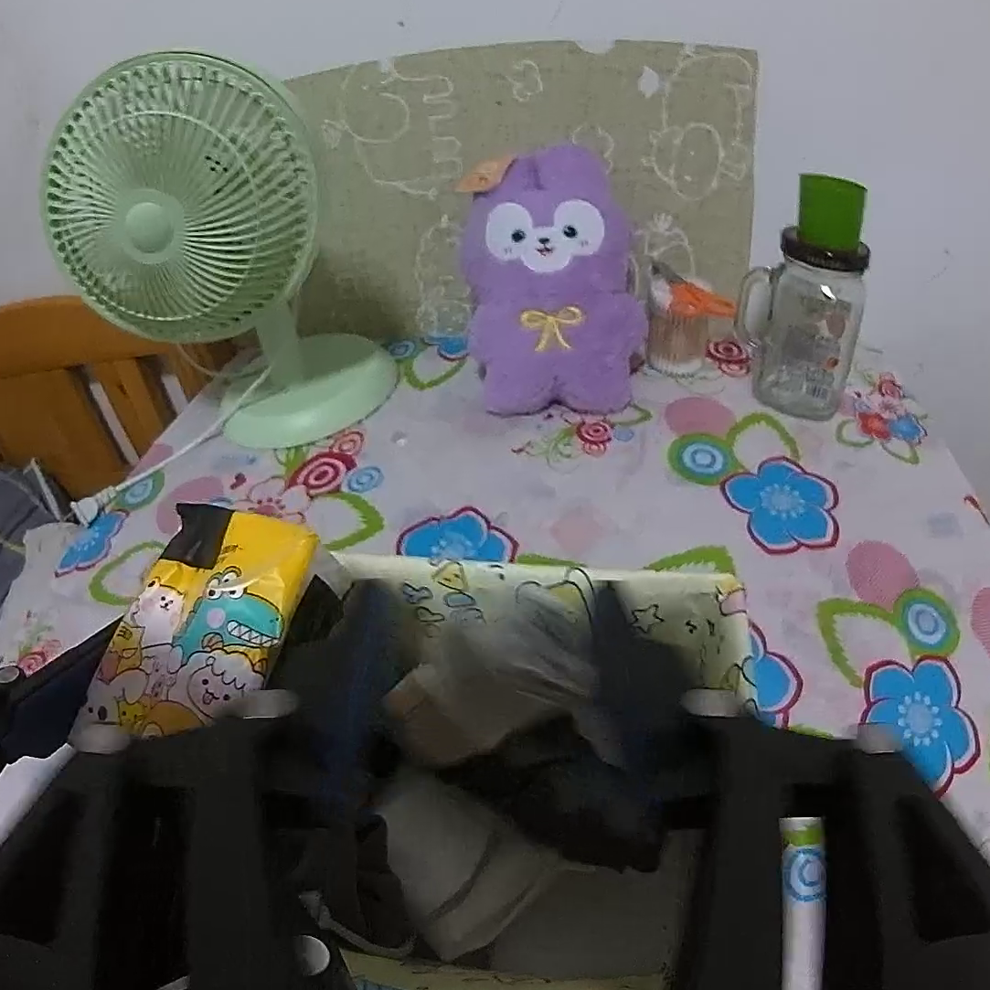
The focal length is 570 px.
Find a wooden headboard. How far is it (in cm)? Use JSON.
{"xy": [5, 382], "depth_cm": 66.5}
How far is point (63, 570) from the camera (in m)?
0.345
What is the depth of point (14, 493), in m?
0.705
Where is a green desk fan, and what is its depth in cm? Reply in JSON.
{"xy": [178, 171], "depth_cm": 27.0}
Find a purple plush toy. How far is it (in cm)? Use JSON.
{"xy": [559, 324], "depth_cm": 39.8}
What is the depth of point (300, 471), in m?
0.415
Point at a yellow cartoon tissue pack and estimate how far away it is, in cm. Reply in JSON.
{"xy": [198, 637], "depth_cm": 10.6}
